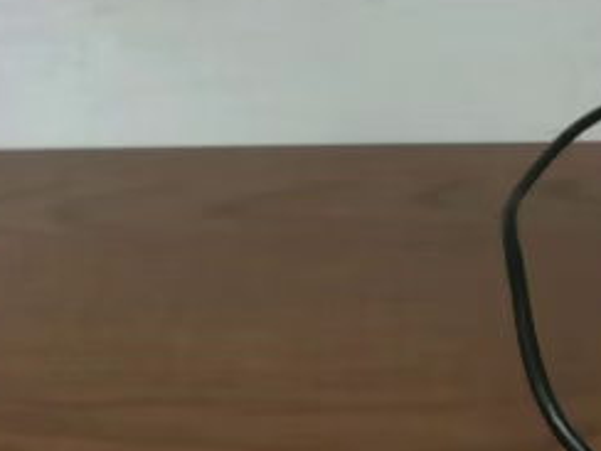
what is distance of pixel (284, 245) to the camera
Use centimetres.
49.7 centimetres or so.

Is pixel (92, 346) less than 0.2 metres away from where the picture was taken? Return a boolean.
false

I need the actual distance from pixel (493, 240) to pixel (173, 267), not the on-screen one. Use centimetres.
approx 19.2 centimetres

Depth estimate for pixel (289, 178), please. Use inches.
Approximately 22.8 inches.

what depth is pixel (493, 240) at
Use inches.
Depth: 18.9 inches.

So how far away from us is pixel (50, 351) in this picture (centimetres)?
About 42.4 centimetres.

